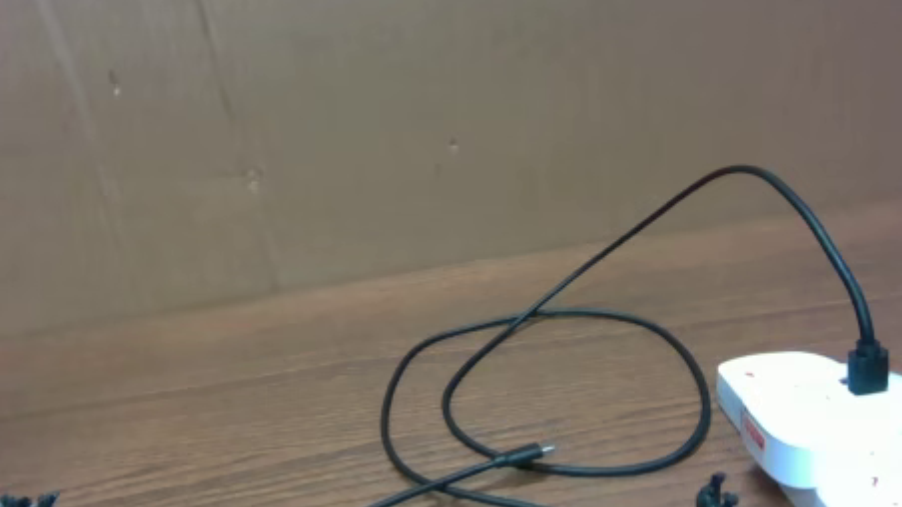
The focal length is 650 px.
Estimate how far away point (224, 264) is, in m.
0.66
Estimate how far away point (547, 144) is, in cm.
58.1
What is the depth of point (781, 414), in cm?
28.7
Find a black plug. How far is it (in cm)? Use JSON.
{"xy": [869, 356], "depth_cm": 27.2}
